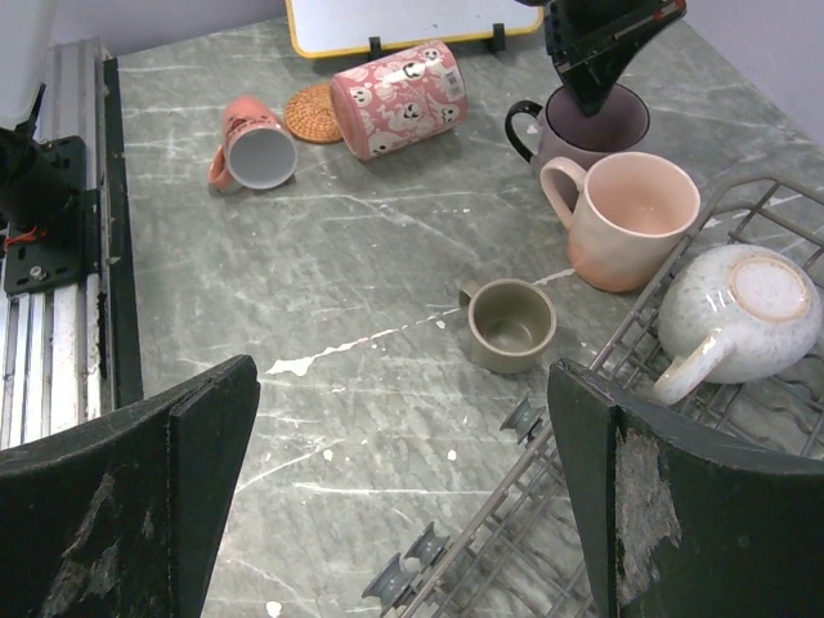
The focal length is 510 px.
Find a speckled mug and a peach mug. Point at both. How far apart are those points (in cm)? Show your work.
Speckled mug: pixel (739, 321), depth ≈ 32.6 cm
Peach mug: pixel (255, 157), depth ≈ 49.4 cm
Offset in the image plane ≈ 40.1 cm
Depth offset = 49.4 - 32.6 = 16.8 cm
Total distance = sqrt(offset in the image plane^2 + depth offset^2) = sqrt(40.1^2 + 16.8^2) = 43.5 cm
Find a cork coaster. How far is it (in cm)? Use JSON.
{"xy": [310, 119], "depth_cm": 56.6}
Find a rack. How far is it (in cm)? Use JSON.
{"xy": [505, 565], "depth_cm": 34.5}
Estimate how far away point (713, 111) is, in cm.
55.9
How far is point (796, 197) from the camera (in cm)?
49.6
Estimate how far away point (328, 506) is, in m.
0.369
